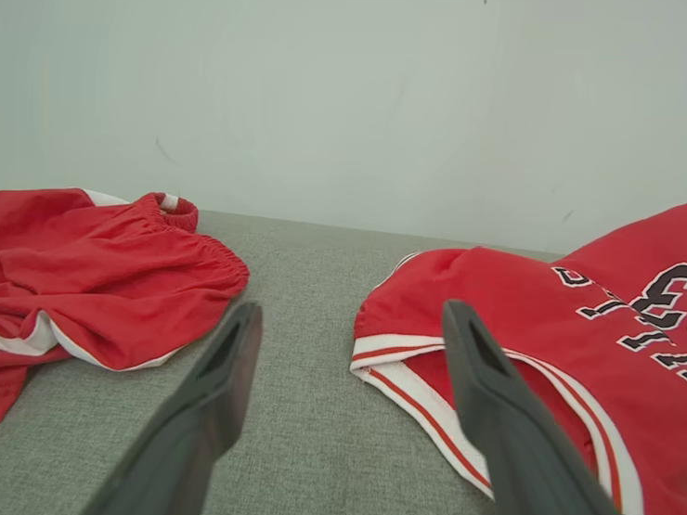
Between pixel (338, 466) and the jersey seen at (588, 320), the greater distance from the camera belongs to the jersey seen at (588, 320).
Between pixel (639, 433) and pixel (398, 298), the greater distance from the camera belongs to pixel (398, 298).
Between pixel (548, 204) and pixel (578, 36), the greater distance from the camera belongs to pixel (548, 204).
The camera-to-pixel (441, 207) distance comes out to 616 millimetres.
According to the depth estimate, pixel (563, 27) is 526 millimetres from the camera.
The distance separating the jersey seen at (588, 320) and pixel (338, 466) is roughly 167 millimetres.
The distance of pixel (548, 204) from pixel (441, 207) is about 143 millimetres.
